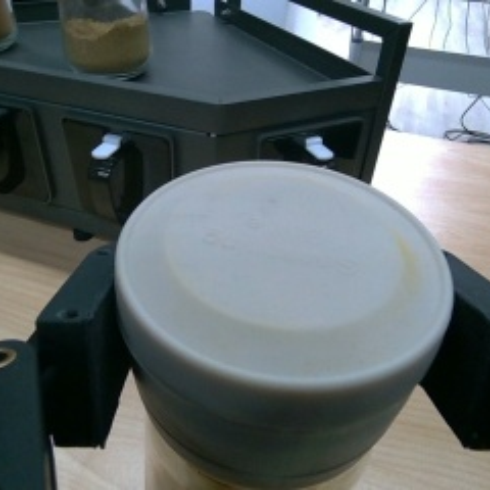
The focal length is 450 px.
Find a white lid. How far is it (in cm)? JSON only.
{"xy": [284, 280], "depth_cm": 7.3}
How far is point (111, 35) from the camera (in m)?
0.294
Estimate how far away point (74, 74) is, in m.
0.274
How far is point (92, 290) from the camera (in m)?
0.079
